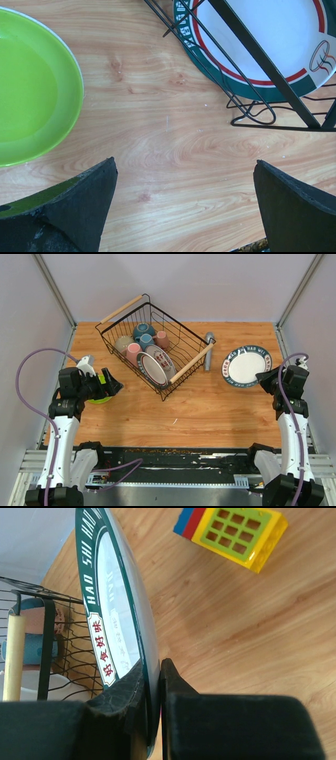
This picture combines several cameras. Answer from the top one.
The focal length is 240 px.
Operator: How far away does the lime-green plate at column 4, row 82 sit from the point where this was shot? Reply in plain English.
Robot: Maybe 23.8 cm.
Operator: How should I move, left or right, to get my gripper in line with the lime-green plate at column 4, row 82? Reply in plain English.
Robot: Left, no doubt.
